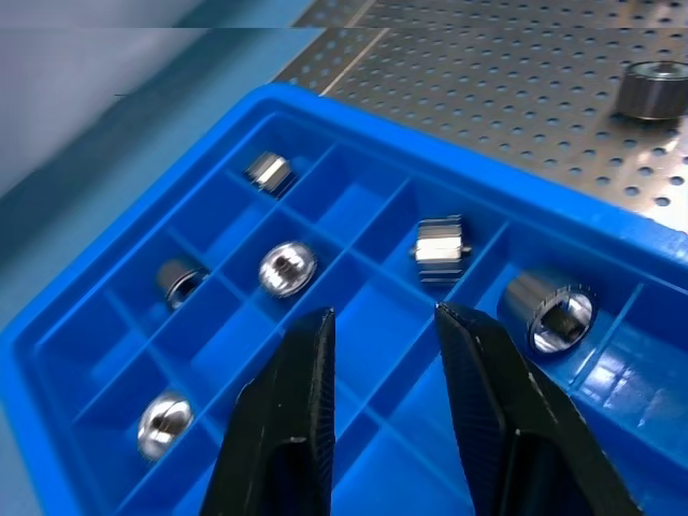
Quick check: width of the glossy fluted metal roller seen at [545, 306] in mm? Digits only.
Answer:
37
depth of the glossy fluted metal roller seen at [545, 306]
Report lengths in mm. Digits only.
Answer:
174
